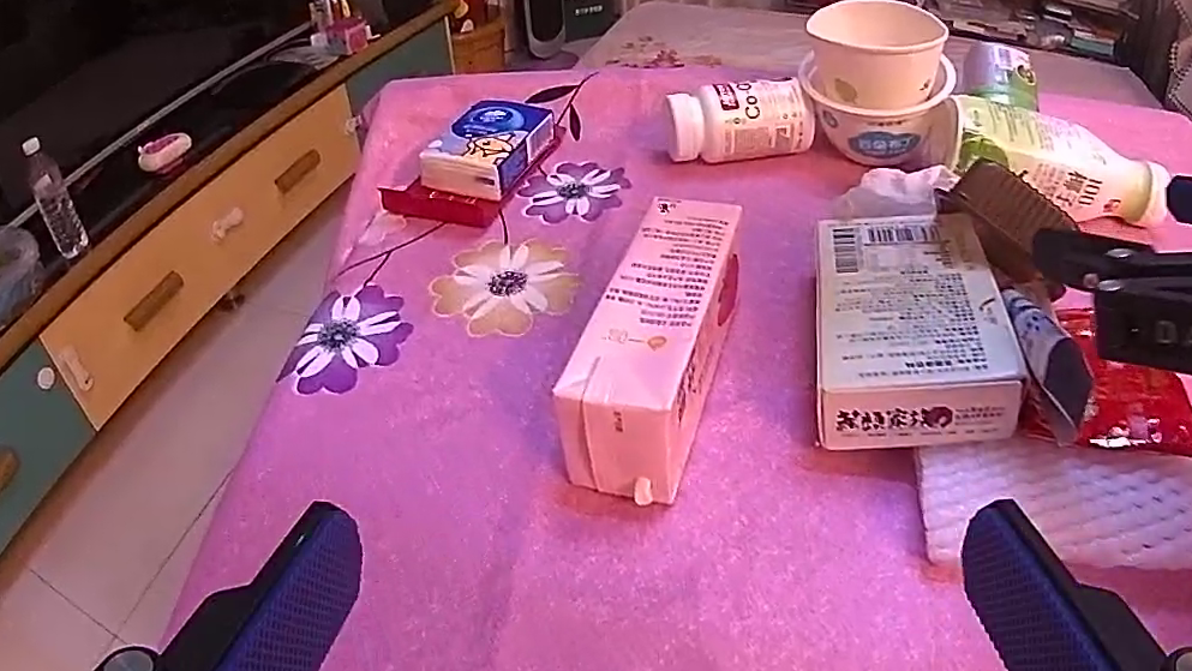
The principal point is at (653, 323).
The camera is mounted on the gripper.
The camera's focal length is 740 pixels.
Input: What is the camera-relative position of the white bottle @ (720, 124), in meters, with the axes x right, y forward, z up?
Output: [0.040, 0.413, 0.107]
